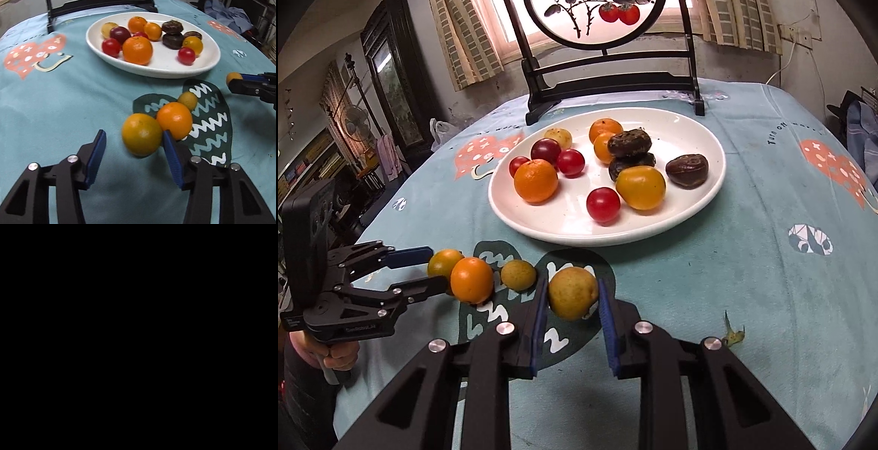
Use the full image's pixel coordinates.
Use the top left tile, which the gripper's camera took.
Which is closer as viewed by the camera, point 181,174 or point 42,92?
point 181,174

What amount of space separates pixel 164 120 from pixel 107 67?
125 millimetres

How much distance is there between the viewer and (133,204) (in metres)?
0.107

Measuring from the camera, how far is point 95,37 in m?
0.218

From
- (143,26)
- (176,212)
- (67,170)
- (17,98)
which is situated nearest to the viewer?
(67,170)

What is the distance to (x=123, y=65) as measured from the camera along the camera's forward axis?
0.529 ft

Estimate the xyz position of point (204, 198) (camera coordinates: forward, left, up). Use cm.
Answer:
(5.0, -3.0, -4.0)

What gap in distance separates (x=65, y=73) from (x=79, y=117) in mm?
85

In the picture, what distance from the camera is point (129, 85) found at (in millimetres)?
184

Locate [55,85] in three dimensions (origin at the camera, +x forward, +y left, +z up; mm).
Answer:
(172, 118, 36)

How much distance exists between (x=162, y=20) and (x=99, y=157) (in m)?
0.350

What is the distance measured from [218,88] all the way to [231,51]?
16.2 cm

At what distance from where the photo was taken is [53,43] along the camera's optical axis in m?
0.234

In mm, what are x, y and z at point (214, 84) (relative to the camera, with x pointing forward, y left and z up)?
(204, -127, 42)

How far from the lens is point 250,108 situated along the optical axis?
18.1cm

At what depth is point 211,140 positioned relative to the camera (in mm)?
149

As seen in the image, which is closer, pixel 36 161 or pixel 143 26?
pixel 36 161

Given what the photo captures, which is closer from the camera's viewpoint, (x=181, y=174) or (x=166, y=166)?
(x=181, y=174)

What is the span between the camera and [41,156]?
4.64 inches

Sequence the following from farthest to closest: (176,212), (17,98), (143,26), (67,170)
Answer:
(143,26)
(17,98)
(176,212)
(67,170)

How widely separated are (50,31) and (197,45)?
1.203 feet

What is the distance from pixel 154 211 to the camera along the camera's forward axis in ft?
0.341

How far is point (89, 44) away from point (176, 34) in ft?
0.528
